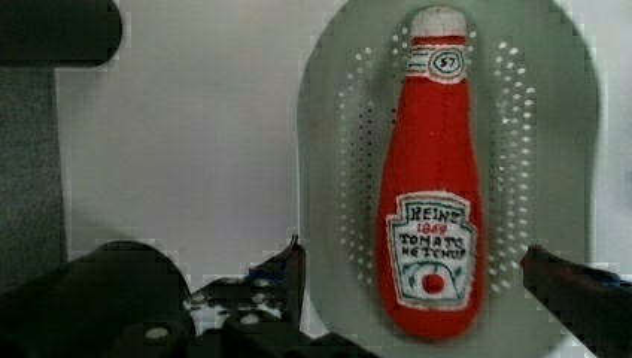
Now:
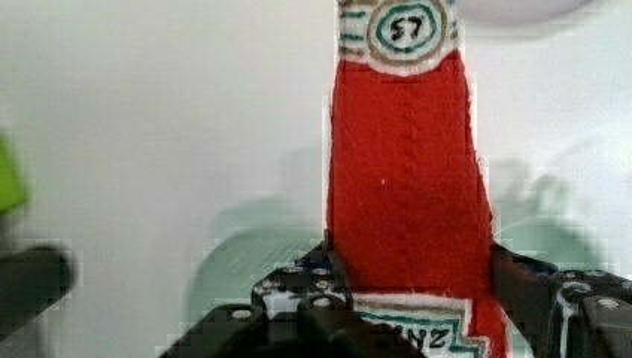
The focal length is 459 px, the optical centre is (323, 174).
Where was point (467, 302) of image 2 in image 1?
moved
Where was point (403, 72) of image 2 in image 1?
moved
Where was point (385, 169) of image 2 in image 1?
moved
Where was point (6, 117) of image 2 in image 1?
out of view
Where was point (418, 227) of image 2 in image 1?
moved
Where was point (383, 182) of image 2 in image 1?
moved
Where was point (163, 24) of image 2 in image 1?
out of view
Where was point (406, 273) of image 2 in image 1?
moved
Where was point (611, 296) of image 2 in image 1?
on the gripper
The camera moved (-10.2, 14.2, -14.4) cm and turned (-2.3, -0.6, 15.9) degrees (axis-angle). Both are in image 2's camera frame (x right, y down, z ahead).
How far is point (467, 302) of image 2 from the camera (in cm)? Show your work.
Match in image 1: it moved, so can't triangulate
Estimated depth ≈ 13.9 cm
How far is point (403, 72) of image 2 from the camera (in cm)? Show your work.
Match in image 1: it moved, so can't triangulate
Estimated depth ≈ 14.3 cm
